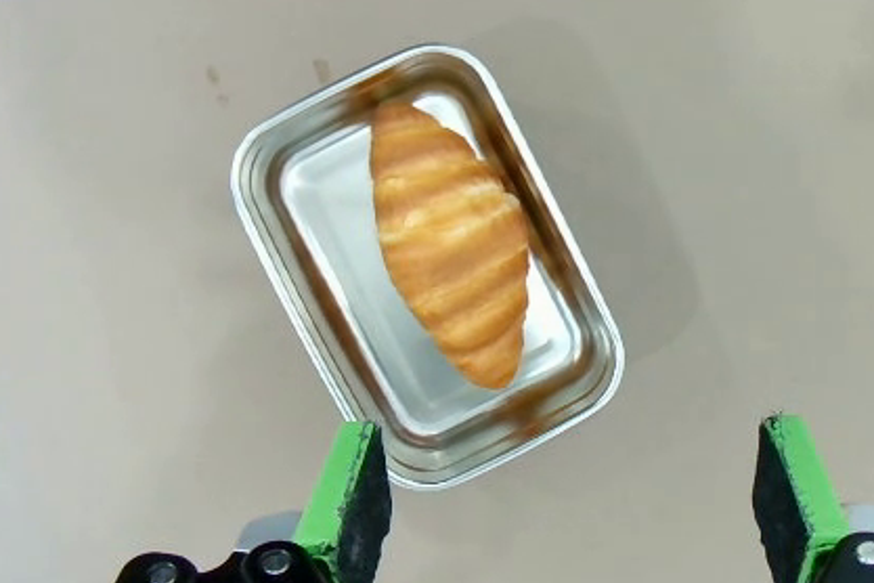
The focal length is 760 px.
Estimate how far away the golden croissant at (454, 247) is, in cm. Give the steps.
Actual size ~ 12.2 cm
Endpoints: (440, 127), (470, 381)
Size in pixels = sqrt((470 - 440)**2 + (381 - 127)**2) = 256 px
Depth = focal length * actual size / size in pixels = 760 * 12.2 / 256 = 36.2 cm
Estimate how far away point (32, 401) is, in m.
0.35
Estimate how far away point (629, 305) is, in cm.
39.4
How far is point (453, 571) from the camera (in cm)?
38.8
